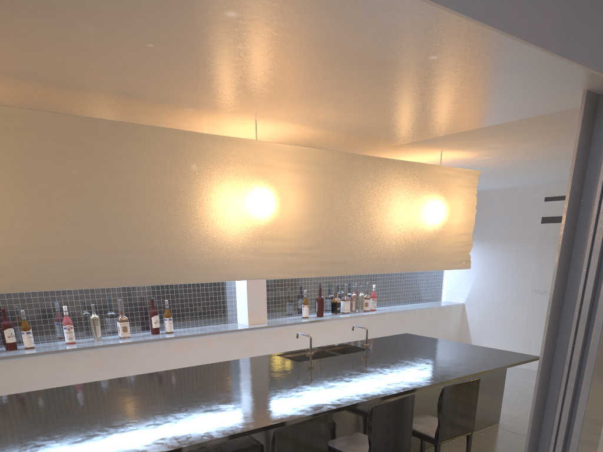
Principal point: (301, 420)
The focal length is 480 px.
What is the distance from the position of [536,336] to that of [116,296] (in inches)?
109

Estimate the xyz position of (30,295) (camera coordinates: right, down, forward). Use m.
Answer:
(-1.26, -0.58, 2.24)

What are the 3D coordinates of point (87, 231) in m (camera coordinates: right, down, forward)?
(-0.57, -0.50, 1.29)

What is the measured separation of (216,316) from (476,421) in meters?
1.56

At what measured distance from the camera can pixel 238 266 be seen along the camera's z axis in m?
1.58

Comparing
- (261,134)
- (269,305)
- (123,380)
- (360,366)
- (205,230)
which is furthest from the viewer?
(269,305)

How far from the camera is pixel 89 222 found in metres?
1.29

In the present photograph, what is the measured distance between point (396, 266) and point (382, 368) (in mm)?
419

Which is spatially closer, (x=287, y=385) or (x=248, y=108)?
(x=248, y=108)

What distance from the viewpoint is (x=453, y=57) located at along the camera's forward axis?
3.33 feet

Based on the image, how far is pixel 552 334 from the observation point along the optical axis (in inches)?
57.7

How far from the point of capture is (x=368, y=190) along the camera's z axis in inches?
71.3

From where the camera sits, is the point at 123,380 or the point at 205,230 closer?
the point at 205,230

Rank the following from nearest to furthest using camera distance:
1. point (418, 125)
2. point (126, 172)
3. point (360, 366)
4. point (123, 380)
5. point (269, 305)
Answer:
point (126, 172) → point (418, 125) → point (123, 380) → point (360, 366) → point (269, 305)

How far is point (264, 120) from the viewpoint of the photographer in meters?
1.52

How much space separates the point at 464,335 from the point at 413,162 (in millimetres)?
2206

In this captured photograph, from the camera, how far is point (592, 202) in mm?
1339

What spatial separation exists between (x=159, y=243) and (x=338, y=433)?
0.88 meters

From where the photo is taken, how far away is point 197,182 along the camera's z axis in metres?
1.43

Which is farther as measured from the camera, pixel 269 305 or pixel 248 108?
pixel 269 305

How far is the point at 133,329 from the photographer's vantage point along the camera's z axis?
2.57 metres

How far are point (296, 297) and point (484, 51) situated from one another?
2183 millimetres

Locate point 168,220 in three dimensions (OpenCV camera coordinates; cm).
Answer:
(-39, -58, 141)
